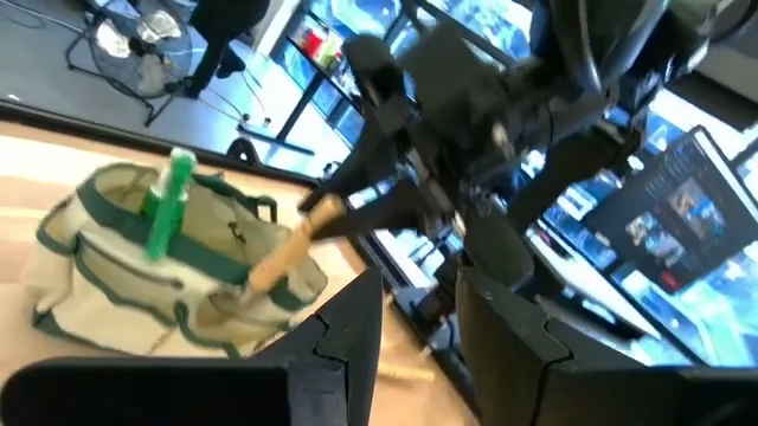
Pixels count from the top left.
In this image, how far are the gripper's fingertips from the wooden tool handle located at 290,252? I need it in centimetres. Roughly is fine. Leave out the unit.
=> 16
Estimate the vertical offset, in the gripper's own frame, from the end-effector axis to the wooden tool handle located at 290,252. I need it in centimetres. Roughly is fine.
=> down 5
